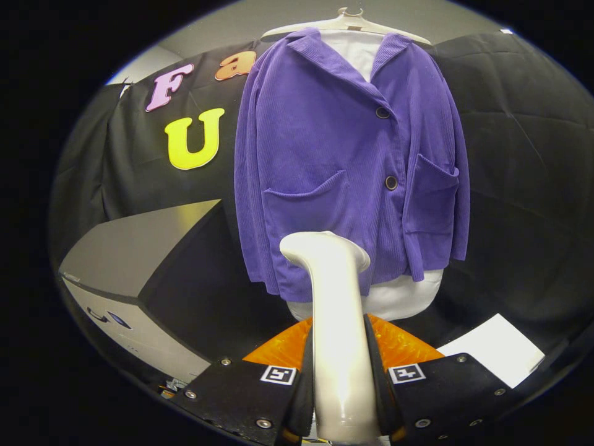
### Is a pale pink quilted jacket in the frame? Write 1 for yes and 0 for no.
0

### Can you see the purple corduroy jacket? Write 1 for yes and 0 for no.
1

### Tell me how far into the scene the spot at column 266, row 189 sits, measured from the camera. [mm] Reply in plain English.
Its depth is about 297 millimetres.

